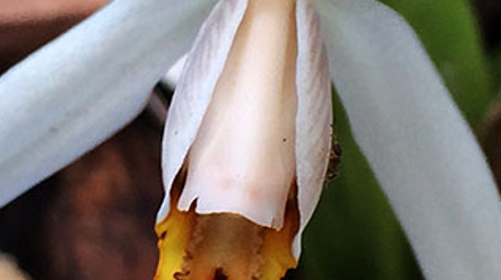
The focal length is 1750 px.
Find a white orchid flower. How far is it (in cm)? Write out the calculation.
Location: (262, 52)
Endpoints: (85, 21), (463, 121)
Span in the image = √((463 - 85)² + (121 - 21)²) = 391 px
Actual span ≈ 2.4 cm
Distance = focal length · actual span / span in the image = 1750 · 2.4 / 391 = 10.7 cm
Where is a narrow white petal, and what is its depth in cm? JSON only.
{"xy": [434, 189], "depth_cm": 11.3}
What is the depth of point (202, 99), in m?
0.105
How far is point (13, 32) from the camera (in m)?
0.156
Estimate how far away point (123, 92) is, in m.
0.111
